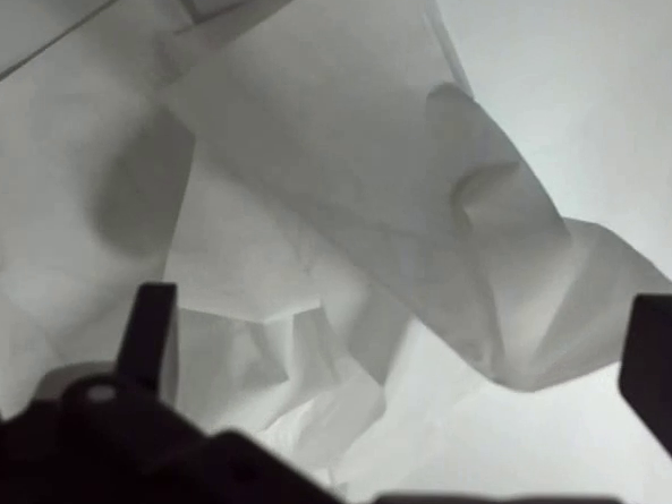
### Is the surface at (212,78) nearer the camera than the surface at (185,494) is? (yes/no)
No.

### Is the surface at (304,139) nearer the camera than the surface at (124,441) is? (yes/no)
No.

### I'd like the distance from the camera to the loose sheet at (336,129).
28.5 centimeters.

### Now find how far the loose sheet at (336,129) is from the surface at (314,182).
2.0 centimeters.

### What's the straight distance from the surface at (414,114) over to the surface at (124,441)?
20.6 centimeters.

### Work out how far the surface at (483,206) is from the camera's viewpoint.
28.1 centimeters.

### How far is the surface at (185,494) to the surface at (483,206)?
20.6 centimeters.

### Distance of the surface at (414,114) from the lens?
28.9 centimeters.

